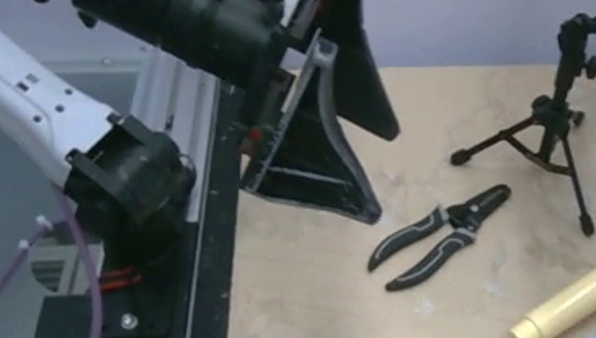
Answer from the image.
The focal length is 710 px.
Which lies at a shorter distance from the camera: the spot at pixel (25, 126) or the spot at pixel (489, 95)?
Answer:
spot at pixel (25, 126)
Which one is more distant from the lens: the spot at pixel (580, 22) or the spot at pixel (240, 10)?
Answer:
spot at pixel (580, 22)
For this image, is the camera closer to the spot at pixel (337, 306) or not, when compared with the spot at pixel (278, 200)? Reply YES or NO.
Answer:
NO.
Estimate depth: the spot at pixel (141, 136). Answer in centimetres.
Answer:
62.1
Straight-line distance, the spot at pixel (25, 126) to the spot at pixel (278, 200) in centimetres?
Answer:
26.4
